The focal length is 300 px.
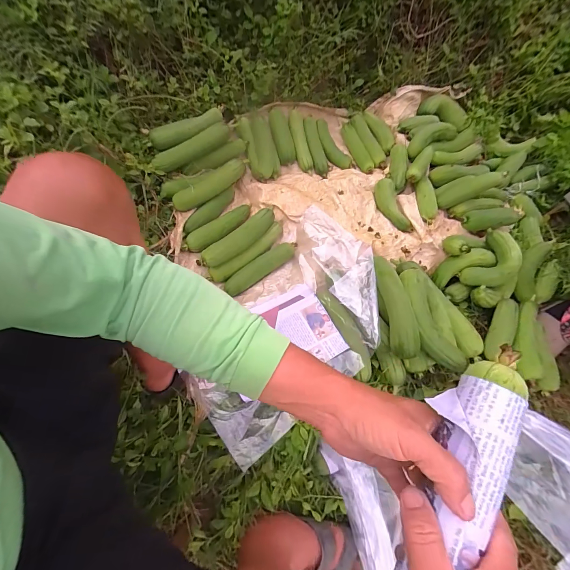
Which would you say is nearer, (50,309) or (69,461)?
(50,309)

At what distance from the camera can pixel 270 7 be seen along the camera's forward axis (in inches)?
39.30

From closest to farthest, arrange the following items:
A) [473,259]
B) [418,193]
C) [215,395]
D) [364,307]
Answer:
1. [215,395]
2. [364,307]
3. [473,259]
4. [418,193]

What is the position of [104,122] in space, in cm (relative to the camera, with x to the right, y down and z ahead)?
(-50.1, -44.8, 82.7)

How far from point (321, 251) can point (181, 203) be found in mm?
435

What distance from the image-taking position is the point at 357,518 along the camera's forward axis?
595mm

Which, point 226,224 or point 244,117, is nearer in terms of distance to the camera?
point 226,224

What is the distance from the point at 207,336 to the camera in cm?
28.5

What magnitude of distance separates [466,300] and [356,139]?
0.60m

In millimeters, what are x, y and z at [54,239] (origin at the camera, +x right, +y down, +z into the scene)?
(-182, -35, 231)

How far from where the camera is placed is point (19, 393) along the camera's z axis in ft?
1.17

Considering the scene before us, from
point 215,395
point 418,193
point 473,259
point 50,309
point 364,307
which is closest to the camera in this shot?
point 50,309

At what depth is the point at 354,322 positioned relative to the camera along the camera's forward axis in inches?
28.37

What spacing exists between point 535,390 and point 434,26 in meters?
1.17

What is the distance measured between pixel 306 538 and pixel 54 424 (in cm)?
47.1

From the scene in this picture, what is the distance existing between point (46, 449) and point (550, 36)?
5.699 ft

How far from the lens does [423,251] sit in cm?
87.4

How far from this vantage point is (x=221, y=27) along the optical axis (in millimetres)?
1020

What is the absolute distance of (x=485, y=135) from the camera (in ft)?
3.40

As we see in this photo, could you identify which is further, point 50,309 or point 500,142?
point 500,142

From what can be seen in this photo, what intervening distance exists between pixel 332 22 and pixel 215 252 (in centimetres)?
86.2

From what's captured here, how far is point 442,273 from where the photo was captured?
83.6 cm

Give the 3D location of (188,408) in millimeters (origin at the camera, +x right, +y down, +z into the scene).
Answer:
(-204, 261, 625)
